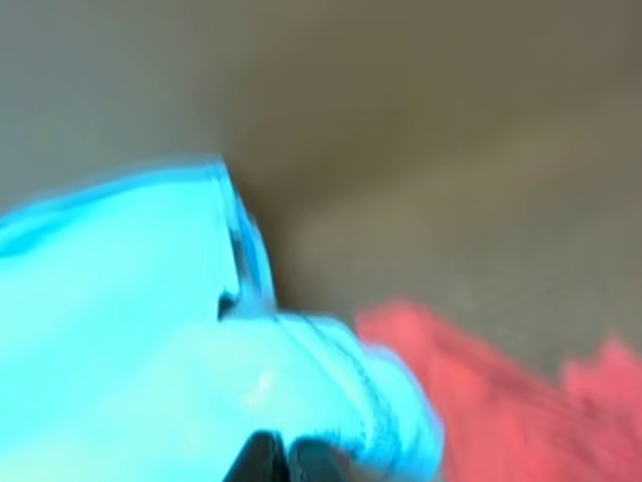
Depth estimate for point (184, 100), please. Around 17.3 inches.
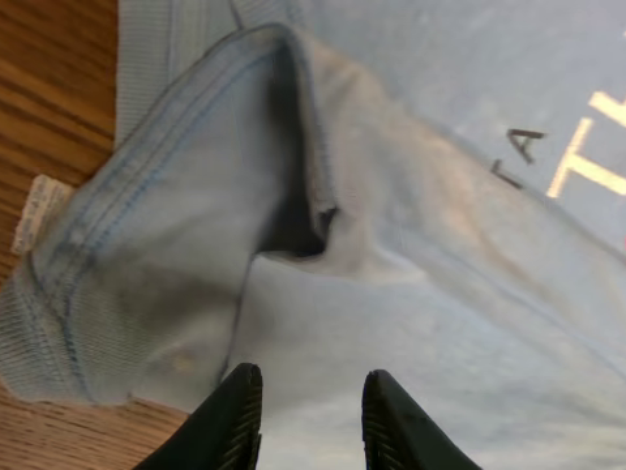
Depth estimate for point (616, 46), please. Around 5.9 inches.
